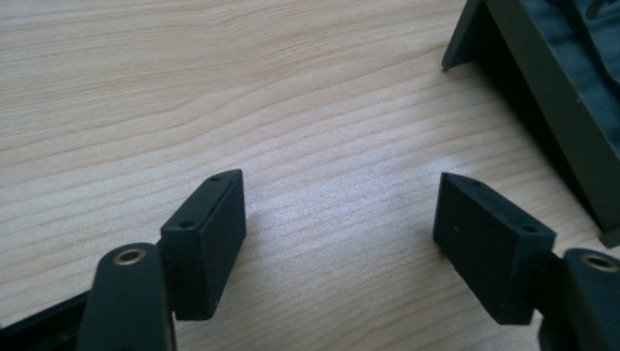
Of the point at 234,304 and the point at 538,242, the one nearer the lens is the point at 538,242.
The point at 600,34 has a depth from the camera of 10.5 cm.
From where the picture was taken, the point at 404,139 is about 12.6 cm away.
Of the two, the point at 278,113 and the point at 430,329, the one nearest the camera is the point at 430,329.
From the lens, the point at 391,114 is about 13.2 cm away.
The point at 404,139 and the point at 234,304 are 8.6 cm apart.
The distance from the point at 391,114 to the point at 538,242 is 8.1 cm.
